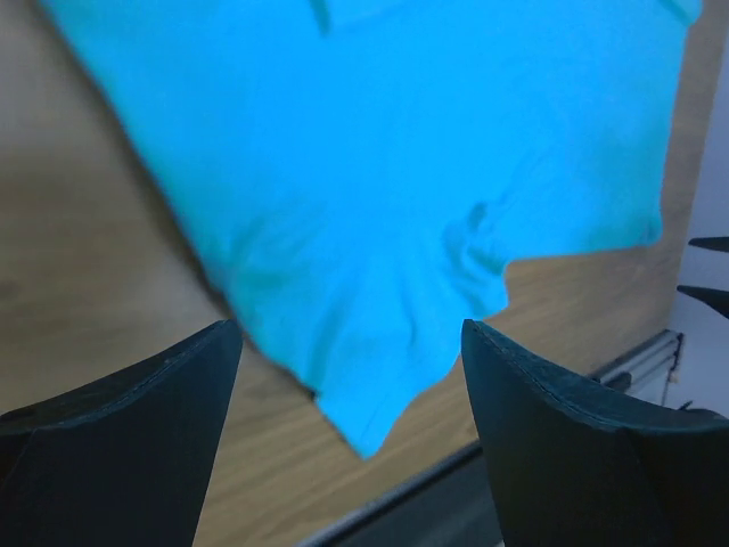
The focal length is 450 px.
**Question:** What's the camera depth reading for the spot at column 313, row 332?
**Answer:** 234 millimetres

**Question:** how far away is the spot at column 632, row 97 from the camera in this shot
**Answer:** 454 millimetres

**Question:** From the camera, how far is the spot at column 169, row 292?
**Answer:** 191 millimetres

